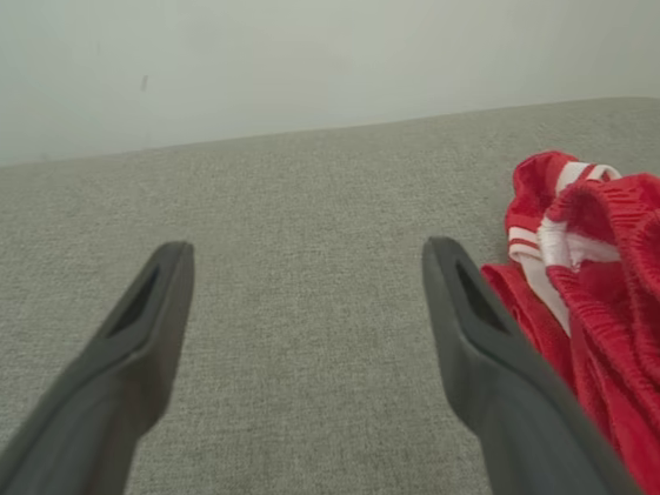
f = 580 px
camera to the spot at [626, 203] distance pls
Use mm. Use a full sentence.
The distance between the camera and the spot at [626, 203] comes out to 179 millimeters.

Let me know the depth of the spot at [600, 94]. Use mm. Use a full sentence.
The spot at [600, 94] appears at a camera distance of 559 millimeters.

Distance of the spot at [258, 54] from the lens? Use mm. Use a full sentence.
The spot at [258, 54] appears at a camera distance of 518 millimeters.

